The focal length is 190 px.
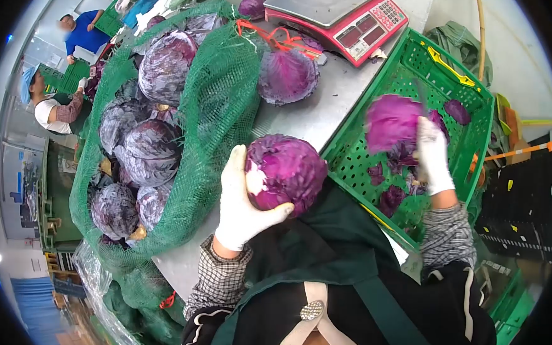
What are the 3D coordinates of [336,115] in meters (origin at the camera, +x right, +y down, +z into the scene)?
(0.132, -0.123, 0.391)

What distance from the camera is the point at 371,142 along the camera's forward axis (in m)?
0.326

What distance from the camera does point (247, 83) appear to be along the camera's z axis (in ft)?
0.997

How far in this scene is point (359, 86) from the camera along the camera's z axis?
1.251ft

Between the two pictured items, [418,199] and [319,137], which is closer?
[319,137]

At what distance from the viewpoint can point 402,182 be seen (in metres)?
0.536

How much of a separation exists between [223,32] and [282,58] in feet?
0.601

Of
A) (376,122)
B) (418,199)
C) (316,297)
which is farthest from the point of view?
(418,199)

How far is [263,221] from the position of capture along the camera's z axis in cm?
27.2

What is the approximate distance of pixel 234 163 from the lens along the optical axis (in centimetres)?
29.3

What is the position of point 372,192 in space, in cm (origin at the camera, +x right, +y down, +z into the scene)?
(31.2, 6.5, 56.5)

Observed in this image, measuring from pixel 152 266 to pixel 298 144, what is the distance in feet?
2.200

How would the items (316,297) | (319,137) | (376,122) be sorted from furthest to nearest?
(319,137) > (376,122) > (316,297)

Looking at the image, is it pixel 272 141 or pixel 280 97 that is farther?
pixel 280 97

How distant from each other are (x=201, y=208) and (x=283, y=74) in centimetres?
35.1

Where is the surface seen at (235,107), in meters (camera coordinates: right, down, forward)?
(-0.069, -0.110, 0.310)

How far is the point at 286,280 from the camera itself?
8.24 inches

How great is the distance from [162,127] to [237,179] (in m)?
0.171

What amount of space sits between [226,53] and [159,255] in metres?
0.567

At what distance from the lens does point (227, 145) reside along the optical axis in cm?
34.8

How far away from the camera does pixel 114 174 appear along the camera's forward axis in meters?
0.369

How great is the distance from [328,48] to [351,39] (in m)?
0.067

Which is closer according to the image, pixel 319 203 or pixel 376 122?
pixel 376 122
